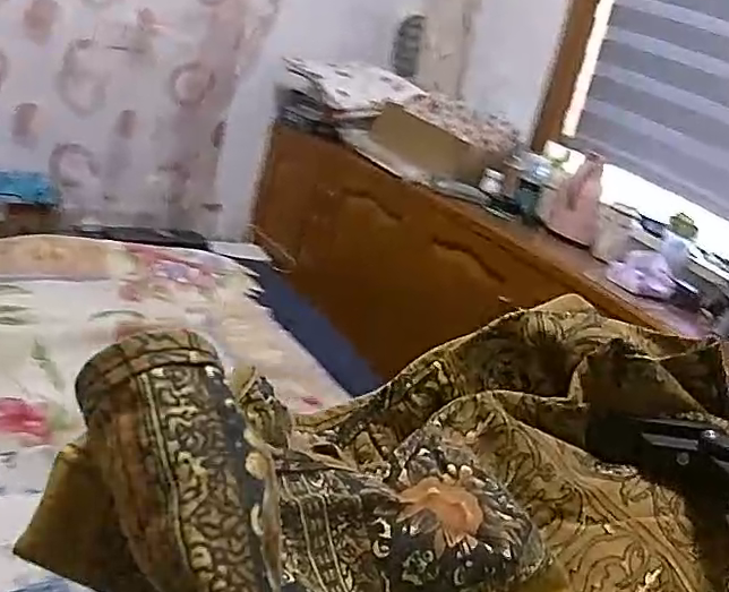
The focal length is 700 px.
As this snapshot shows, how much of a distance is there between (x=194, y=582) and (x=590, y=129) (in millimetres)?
2055

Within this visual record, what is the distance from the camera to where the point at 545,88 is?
6.497 feet

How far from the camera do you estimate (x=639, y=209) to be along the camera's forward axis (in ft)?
5.865

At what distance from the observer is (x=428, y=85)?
214.5 centimetres

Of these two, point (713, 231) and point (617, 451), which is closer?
point (617, 451)

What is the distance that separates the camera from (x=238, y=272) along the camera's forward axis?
151.1 cm

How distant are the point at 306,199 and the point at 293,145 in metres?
0.196

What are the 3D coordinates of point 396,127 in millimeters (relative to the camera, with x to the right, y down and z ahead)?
(101, -476, 1928)

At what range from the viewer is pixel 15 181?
177.3 centimetres

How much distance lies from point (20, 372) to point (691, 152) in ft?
5.471

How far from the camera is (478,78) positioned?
2.158 metres

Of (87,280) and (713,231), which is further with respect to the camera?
(713,231)

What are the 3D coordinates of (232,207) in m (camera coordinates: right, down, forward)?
(-0.436, -0.304, 2.316)

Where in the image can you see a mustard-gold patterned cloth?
(472,568)

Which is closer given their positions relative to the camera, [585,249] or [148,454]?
[148,454]

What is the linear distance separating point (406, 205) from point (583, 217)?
461 millimetres

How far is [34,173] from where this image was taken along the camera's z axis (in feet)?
5.988

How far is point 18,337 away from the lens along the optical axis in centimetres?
97.2
